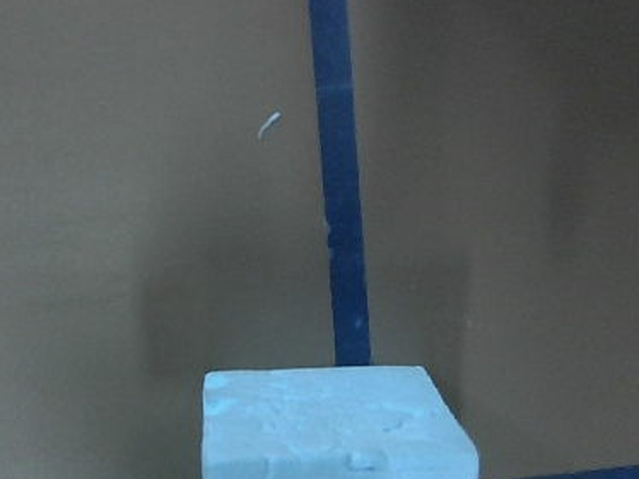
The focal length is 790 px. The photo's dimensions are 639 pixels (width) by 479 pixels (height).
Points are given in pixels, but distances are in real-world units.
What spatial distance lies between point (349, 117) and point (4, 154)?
3.52 inches

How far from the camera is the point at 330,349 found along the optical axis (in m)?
0.219

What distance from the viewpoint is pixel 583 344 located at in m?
0.227

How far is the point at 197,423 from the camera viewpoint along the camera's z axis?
0.219m

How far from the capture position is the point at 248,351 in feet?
0.712

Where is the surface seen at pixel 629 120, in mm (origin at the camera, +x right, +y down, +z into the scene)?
(83, -32, 218)

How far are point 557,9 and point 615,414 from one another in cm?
11.5

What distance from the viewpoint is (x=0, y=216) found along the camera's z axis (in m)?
0.204

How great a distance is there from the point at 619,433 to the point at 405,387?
0.245ft

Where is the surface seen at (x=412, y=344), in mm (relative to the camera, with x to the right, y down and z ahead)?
(26, 30, 222)

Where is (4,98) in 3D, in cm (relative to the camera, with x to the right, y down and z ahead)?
(-7.9, -3.6, 20.0)

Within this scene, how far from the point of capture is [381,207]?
21.4 cm

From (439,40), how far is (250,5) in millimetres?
49

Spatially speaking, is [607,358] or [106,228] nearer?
[106,228]

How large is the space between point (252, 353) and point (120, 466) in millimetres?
50

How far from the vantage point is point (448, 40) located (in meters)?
0.209

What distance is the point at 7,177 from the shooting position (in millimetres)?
203

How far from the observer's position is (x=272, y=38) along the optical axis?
20.4 centimetres

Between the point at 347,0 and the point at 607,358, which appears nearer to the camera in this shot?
the point at 347,0

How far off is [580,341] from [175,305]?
115 millimetres
